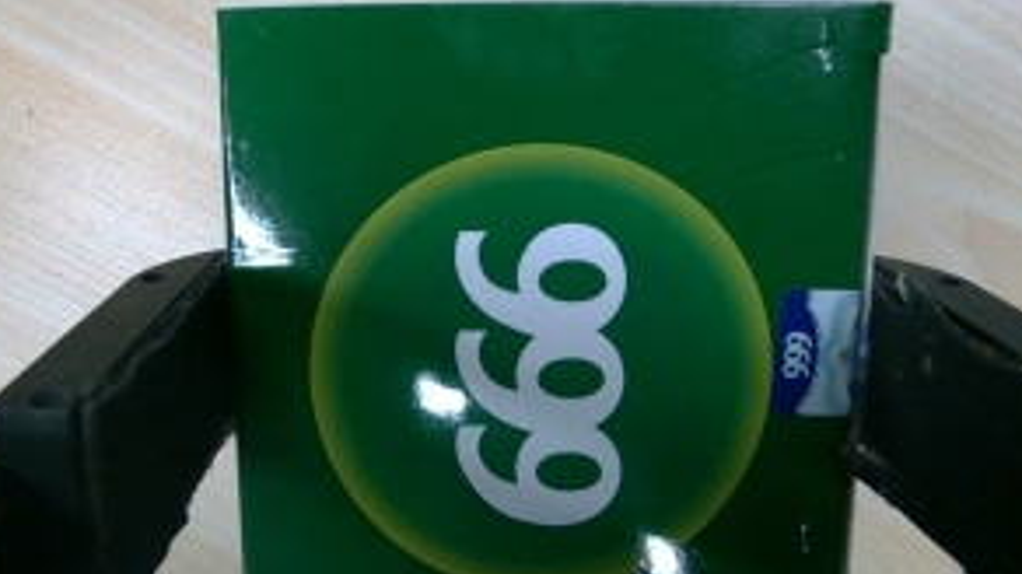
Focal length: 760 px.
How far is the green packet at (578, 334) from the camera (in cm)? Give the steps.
Real span ≈ 6.6 cm
Edges: (232, 334), (855, 334)
Span in pixels = 855 - 232 = 623 px
Distance = focal length · real span / span in pixels = 760 · 6.6 / 623 = 8.1 cm
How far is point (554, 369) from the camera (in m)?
0.08
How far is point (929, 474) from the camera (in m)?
0.08
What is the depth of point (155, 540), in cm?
7.5
